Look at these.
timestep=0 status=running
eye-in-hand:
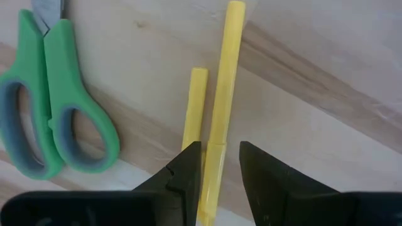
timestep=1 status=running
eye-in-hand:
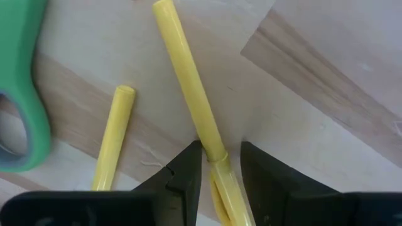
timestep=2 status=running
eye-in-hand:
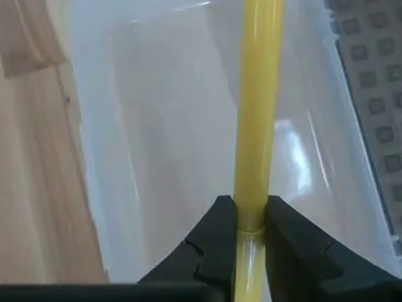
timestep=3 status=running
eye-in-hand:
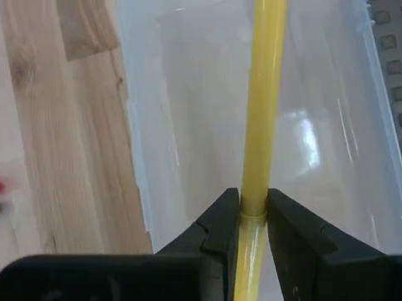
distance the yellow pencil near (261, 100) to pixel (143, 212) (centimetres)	12.6
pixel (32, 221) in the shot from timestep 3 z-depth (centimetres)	19.7
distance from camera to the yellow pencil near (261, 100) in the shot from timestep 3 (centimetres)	8.8
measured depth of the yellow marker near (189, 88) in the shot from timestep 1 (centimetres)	9.4
